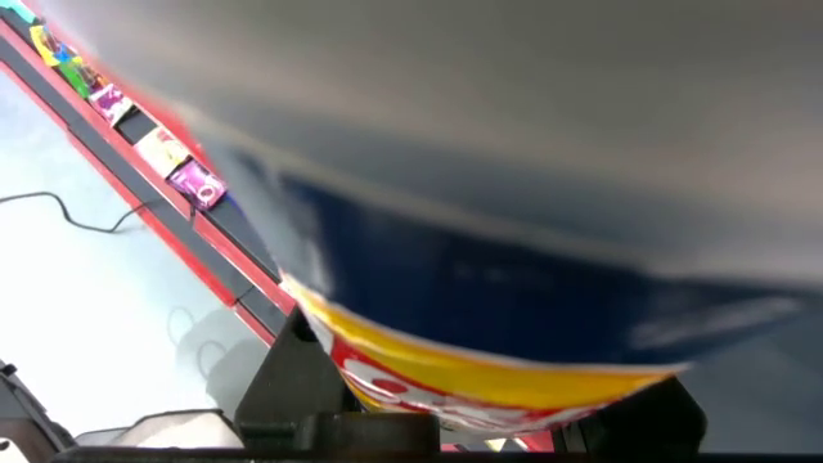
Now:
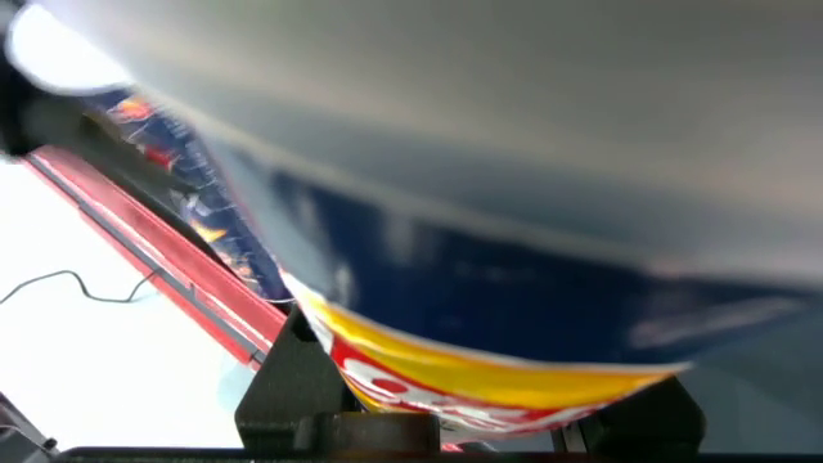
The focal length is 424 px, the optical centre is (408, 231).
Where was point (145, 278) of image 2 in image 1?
[133, 210]
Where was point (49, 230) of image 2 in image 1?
[31, 149]
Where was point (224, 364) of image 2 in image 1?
[205, 308]
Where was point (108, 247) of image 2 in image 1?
[95, 174]
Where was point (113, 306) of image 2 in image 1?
[96, 237]
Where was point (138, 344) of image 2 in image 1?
[119, 275]
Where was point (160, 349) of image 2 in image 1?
[142, 282]
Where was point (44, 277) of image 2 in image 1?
[22, 196]
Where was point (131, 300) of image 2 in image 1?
[116, 230]
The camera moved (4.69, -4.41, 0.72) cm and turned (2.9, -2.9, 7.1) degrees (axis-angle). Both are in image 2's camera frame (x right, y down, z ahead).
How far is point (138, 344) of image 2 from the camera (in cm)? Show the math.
Same point in image 1: (119, 275)
Lens distortion: small
Corrected for the turn = (119, 275) rotated by (-2.9, 2.9, -7.1) degrees = (156, 328)
Parallax in x = 156 - 138 = 18 px
Pixels from centre = 156 - 408 = -252 px
Depth = (focal length * move right - pixels from centre * move ahead) / parallax = (424 * 4.69 - (-252) * 0.72) / 18 = (1988.56 - (-181.44)) / 18 = 2170 / 18 = 120.6 cm
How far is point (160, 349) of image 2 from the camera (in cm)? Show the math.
Same point in image 1: (142, 282)
Lens distortion: small
Corrected for the turn = (142, 282) rotated by (-2.9, 2.9, -7.1) degrees = (178, 333)
Parallax in x = 178 - 160 = 18 px
Pixels from centre = 178 - 408 = -230 px
Depth = (focal length * move right - pixels from centre * move ahead) / parallax = (424 * 4.69 - (-230) * 0.72) / 18 = (1988.56 - (-165.6)) / 18 = 2154.16 / 18 = 119.7 cm
